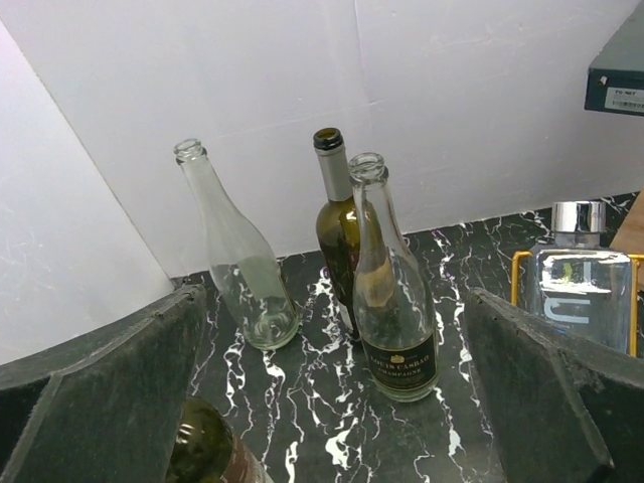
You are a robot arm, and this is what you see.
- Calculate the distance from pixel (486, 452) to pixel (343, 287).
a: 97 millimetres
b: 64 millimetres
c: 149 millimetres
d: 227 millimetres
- d
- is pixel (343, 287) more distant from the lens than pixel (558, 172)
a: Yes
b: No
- b
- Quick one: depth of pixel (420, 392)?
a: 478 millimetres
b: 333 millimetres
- a
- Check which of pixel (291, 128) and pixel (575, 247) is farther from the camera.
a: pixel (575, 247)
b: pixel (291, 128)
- b
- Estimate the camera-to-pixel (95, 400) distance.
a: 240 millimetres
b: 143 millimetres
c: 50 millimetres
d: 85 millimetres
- d
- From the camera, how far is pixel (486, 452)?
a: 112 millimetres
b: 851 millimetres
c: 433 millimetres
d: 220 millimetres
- c
